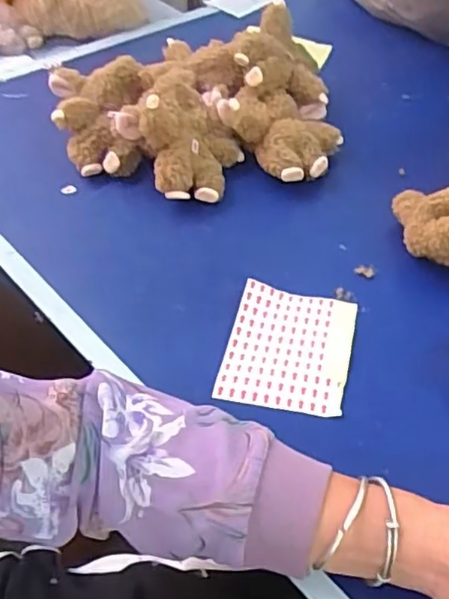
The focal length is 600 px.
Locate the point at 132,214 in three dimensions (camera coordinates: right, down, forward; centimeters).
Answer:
(-8.5, -8.0, 61.5)

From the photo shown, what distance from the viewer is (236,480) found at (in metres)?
0.342

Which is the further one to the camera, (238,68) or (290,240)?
(238,68)

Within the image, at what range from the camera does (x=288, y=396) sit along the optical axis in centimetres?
46.0

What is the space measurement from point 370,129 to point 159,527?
21.60 inches

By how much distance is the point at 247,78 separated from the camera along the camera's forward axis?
655mm

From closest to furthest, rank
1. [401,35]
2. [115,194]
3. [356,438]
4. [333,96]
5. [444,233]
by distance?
1. [356,438]
2. [444,233]
3. [115,194]
4. [333,96]
5. [401,35]

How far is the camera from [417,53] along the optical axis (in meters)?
0.824

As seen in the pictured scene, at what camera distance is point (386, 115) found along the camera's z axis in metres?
0.738

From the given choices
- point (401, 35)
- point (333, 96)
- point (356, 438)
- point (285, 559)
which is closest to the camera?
point (285, 559)

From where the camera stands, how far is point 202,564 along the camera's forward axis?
47.7cm

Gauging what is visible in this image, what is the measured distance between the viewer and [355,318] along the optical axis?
1.682 ft

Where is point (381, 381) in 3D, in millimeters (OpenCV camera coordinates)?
(129, 68, 470)

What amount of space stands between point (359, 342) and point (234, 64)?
1.154ft

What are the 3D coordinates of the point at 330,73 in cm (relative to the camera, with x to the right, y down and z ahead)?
(14.4, -29.4, 80.6)

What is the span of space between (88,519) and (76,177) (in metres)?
0.375

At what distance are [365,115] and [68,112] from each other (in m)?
0.348

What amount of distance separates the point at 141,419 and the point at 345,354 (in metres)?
0.187

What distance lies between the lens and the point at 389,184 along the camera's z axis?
64.5 cm

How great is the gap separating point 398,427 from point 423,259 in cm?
18.4

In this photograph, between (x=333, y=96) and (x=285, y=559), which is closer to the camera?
(x=285, y=559)

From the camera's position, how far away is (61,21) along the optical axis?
83.4 cm

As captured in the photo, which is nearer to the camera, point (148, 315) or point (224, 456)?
point (224, 456)
